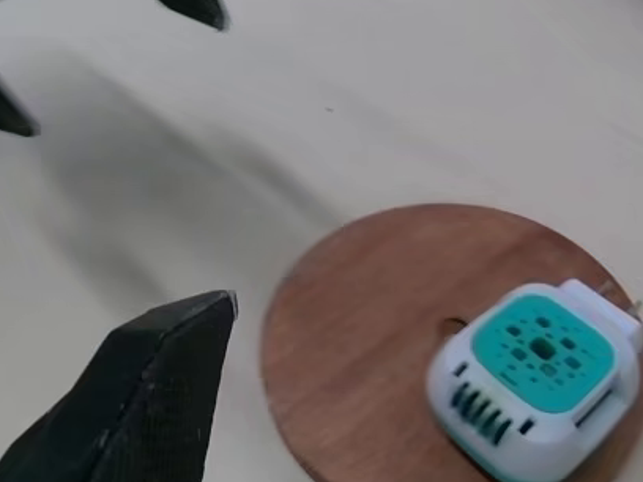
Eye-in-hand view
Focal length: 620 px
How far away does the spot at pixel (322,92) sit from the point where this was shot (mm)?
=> Depth: 359 millimetres.
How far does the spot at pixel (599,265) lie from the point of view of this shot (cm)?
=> Maybe 24.5 centimetres.
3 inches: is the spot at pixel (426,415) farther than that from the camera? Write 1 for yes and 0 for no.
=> 1
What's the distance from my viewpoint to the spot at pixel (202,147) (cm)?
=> I'd estimate 32.6 centimetres.
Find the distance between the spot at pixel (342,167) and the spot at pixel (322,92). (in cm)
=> Close to 6.9 centimetres.
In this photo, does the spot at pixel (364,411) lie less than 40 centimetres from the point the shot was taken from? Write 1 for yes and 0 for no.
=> 1
